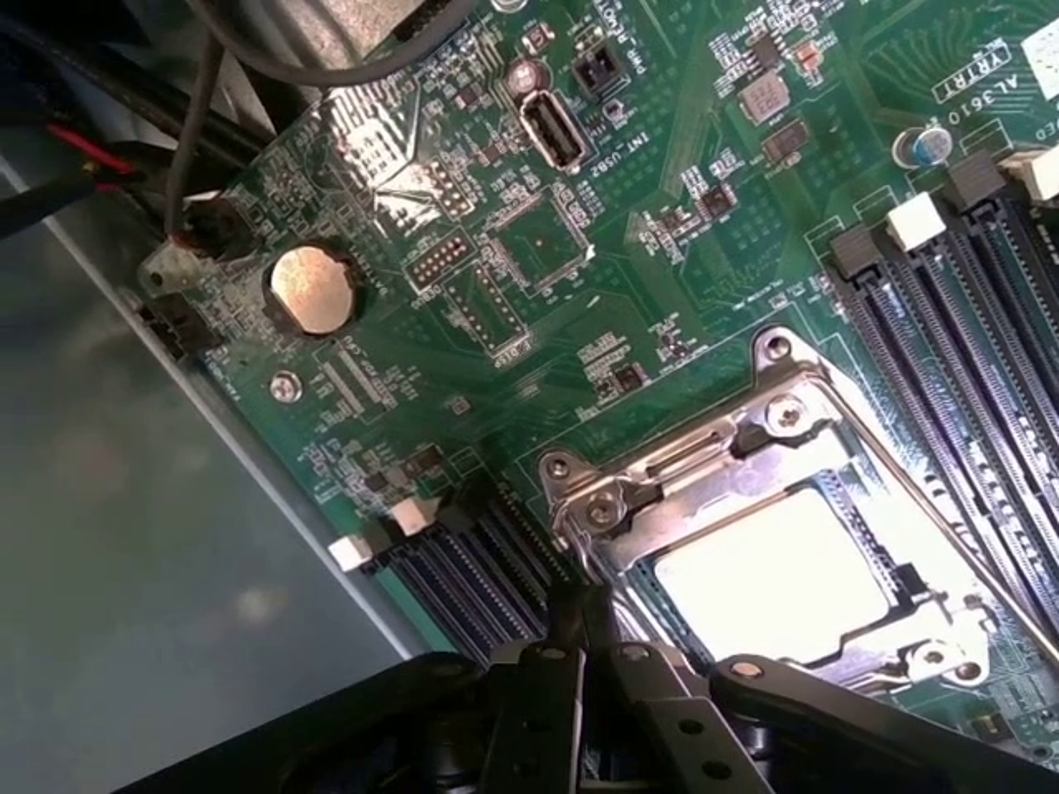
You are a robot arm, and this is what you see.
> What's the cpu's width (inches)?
1.6
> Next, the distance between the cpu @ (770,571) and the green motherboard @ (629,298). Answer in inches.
2.7
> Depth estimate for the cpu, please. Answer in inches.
5.8
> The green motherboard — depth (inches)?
5.5
